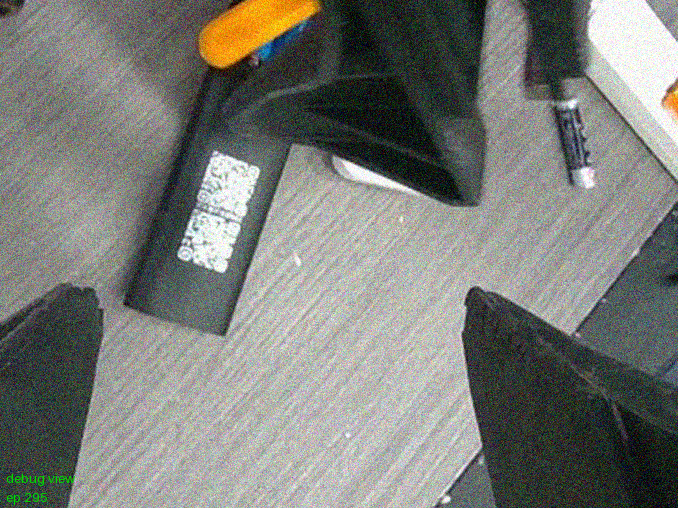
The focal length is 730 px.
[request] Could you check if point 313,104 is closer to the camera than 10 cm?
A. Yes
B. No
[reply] B. No
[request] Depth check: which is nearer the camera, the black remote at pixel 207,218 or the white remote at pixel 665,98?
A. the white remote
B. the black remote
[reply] B. the black remote
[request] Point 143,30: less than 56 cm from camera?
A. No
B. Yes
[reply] B. Yes
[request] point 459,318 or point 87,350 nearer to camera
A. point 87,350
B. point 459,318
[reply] A. point 87,350
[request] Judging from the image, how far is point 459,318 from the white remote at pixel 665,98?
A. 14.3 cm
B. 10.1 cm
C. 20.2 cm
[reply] A. 14.3 cm
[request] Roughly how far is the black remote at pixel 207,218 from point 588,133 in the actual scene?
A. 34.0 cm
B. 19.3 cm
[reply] B. 19.3 cm
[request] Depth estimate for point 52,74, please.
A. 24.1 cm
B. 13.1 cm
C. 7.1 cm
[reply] A. 24.1 cm
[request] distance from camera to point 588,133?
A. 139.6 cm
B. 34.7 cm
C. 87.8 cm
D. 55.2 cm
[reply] B. 34.7 cm
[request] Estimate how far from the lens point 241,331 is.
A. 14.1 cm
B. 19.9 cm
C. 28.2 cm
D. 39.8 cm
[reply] C. 28.2 cm
